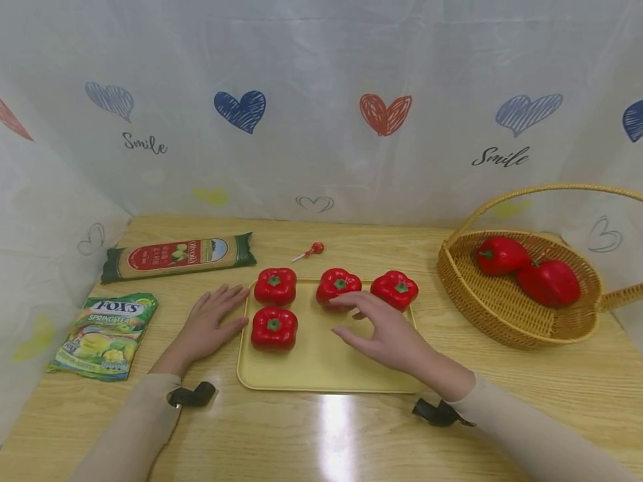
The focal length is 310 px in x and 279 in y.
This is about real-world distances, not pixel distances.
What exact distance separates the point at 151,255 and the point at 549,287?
0.761 metres

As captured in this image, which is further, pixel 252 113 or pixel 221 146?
pixel 221 146

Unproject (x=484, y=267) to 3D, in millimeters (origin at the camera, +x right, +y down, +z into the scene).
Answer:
(319, 59, 648)

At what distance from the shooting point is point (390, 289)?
531mm

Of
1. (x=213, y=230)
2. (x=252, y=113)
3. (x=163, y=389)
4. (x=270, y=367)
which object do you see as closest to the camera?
(x=163, y=389)

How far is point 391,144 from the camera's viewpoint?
513 mm

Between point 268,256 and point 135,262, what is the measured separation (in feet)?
0.872

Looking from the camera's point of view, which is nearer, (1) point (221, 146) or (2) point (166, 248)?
(1) point (221, 146)

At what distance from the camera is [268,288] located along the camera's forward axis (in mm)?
509

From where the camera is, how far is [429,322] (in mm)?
596

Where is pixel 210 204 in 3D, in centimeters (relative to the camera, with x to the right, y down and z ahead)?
(-25.0, -9.0, 67.7)

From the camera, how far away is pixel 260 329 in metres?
0.463

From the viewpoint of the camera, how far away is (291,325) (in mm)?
479

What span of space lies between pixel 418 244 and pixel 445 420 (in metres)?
0.390

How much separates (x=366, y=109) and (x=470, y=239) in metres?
0.365

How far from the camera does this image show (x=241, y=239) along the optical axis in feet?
2.160

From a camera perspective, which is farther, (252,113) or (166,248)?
(166,248)

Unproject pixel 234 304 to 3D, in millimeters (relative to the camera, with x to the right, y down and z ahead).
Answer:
(-157, 127, 548)

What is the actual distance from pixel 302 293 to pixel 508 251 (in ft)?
1.316

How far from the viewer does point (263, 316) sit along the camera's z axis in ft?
1.577

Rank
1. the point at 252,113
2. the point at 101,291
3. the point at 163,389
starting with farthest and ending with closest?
the point at 101,291
the point at 252,113
the point at 163,389

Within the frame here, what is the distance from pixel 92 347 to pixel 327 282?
1.318ft

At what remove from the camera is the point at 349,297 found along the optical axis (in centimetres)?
45.4
